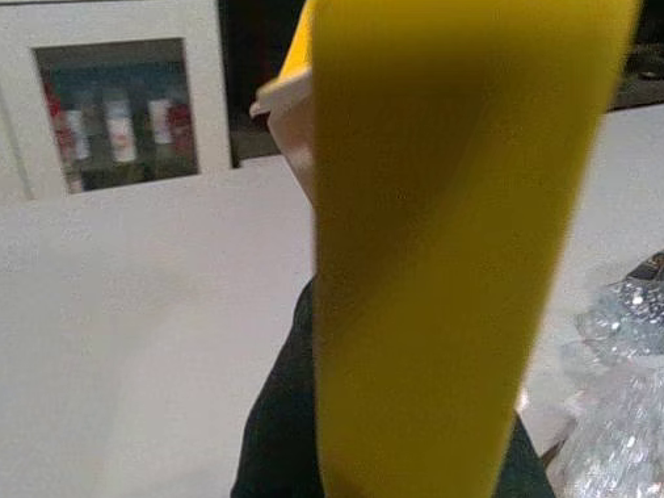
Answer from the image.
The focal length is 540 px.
Looking through the camera, pixel (x=4, y=109) is about 83.5 cm away.
Along the optical axis, pixel (x=57, y=189) is offset behind pixel (x=635, y=469) by 74.3 cm.
In camera coordinates, pixel (x=129, y=138) has a depth of 98.3 cm.
The range from the camera to pixel (x=500, y=329) is 5.1 cm.
The camera sees pixel (x=160, y=142) at a depth of 101.7 cm.
The camera depth at pixel (x=204, y=118) is 97.8 cm.
